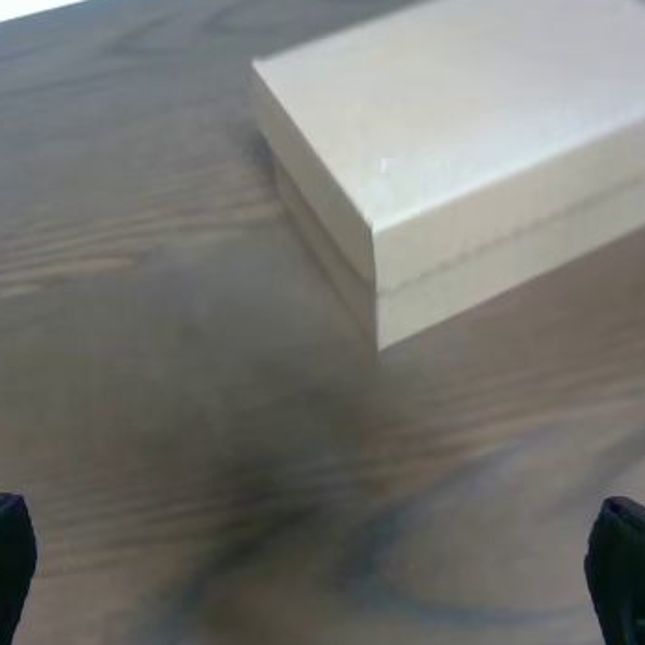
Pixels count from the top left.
1. In the left-right direction, how far is the box at <489, 127> from the fingers (cm)?
right 8.0 centimeters
2. How far in front of the end effector tip, along its axis, is the box at <489, 127> (cm)?
20.0 centimeters
3. To center the gripper's aim on the box at <489, 127>, which vertical direction in the camera picture?
up
